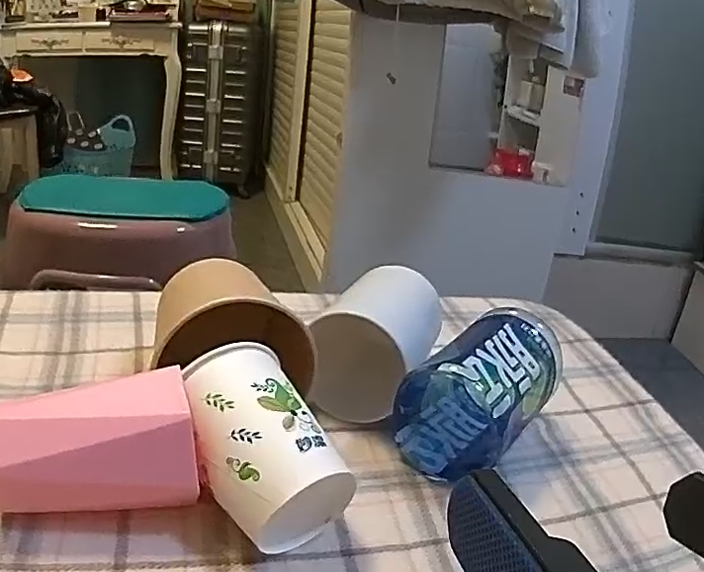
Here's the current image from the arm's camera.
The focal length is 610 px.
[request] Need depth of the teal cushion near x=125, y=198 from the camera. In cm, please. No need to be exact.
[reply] About 83 cm.
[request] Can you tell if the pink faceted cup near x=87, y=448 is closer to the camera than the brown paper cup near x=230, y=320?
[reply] Yes.
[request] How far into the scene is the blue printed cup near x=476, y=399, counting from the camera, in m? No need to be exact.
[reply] About 0.30 m.
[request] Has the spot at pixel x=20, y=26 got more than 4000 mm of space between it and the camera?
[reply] No.
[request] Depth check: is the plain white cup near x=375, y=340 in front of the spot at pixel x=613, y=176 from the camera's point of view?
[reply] Yes.
